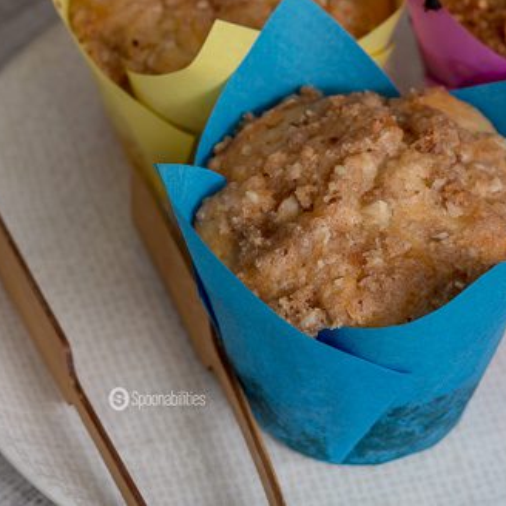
| true distance point (168,378) to point (165,116) | 2 inches. |
| the apricot muffin at (371,205) camera depth | 16 inches. |
| measured depth of the blue paper muffin liner at (357,361) | 16 inches. |
| range to point (304,384) | 16 inches. |
| point (165,116) distance from lens | 18 inches. |
